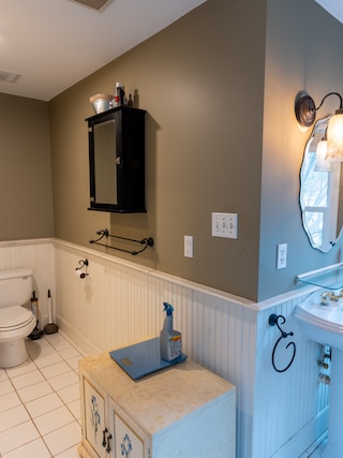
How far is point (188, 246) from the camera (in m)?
1.789
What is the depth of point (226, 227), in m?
1.582
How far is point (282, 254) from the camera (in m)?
1.576
